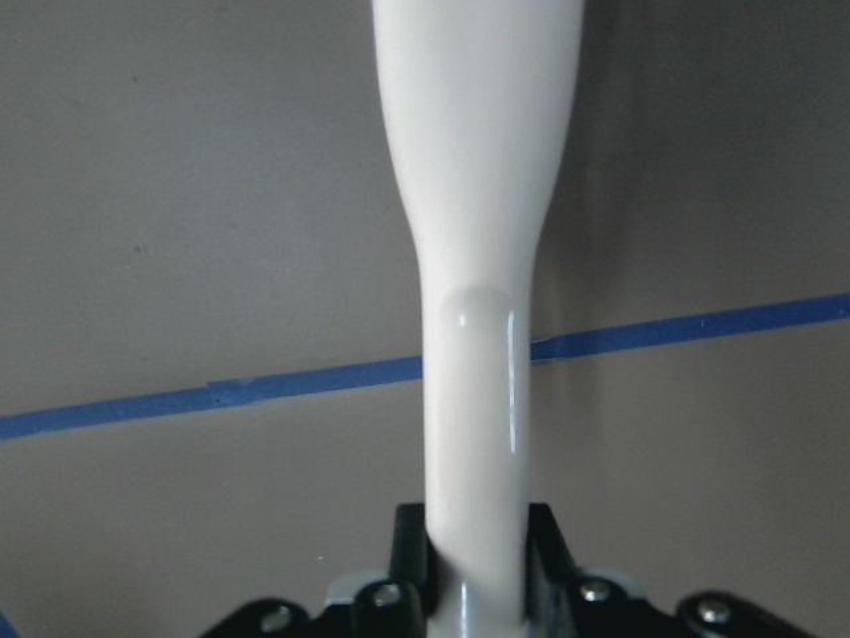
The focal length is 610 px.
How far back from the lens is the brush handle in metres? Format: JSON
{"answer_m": 0.116}
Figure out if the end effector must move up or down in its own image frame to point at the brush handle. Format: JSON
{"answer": "up"}
